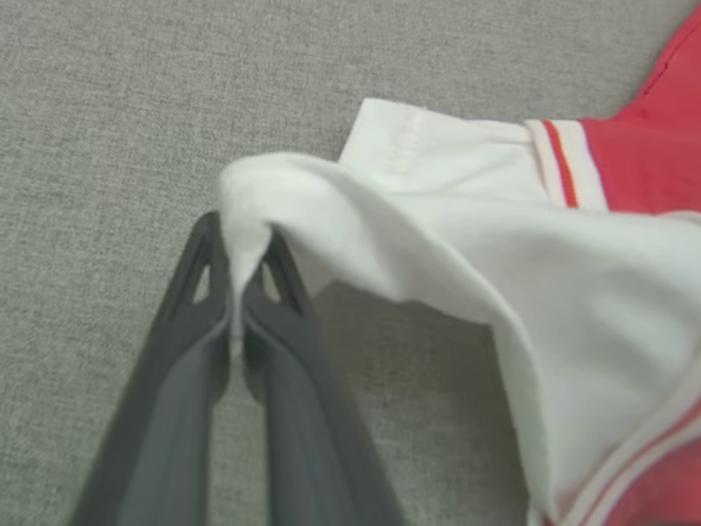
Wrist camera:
In camera coordinates, the point at (x=239, y=285) has a depth of 8.5 cm.
Measured from the camera, the closer of the point at (x=471, y=357) and the point at (x=497, y=74) is the point at (x=471, y=357).
The point at (x=25, y=100) lies at roughly 15.4 cm from the camera.
Between the point at (x=75, y=83) and the point at (x=42, y=464), the one closer to the camera is the point at (x=42, y=464).
